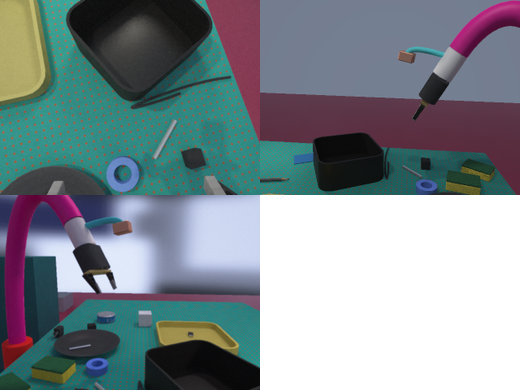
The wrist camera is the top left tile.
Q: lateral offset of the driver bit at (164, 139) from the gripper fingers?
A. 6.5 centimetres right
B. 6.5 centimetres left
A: A. 6.5 centimetres right
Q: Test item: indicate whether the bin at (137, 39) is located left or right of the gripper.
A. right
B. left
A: A. right
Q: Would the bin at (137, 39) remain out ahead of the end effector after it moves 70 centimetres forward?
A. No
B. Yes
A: A. No
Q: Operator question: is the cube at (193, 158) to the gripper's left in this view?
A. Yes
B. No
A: B. No
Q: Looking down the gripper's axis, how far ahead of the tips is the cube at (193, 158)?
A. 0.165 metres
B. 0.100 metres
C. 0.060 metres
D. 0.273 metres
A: A. 0.165 metres
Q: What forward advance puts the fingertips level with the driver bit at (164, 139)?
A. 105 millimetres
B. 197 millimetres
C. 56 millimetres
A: B. 197 millimetres
